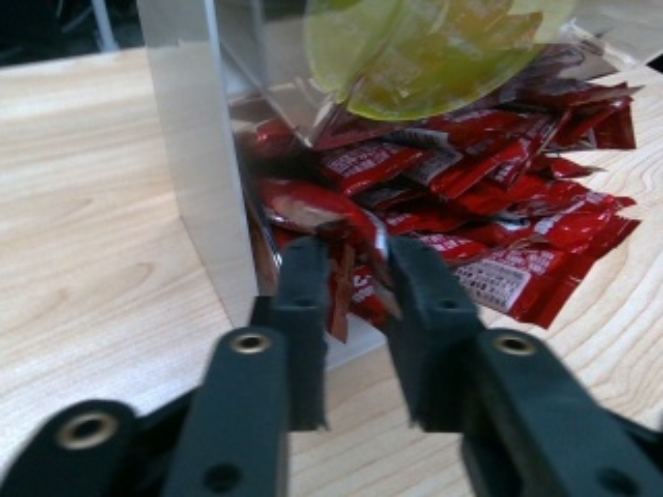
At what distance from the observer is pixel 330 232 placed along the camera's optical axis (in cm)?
10.4

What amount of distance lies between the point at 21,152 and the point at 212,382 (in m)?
0.293

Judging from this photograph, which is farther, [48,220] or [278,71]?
[48,220]

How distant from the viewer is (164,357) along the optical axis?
202 millimetres

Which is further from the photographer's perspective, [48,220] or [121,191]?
[121,191]

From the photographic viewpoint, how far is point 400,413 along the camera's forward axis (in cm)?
19.8

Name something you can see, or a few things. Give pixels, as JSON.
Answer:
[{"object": "clear box", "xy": [191, 154]}]

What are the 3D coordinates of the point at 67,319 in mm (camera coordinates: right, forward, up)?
(-126, 207, -34)

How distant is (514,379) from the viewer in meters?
0.064

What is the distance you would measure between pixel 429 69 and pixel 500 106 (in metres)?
0.035

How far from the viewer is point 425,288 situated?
0.272ft

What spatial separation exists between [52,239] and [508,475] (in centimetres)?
25.0

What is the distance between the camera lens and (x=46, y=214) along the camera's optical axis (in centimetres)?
24.8

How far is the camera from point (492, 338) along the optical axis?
0.242 ft

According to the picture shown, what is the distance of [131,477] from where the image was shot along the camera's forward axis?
0.184ft

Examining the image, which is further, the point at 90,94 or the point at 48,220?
the point at 90,94

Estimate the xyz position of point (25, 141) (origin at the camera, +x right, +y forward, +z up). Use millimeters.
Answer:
(-201, 285, 70)

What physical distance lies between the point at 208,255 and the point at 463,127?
0.144 m
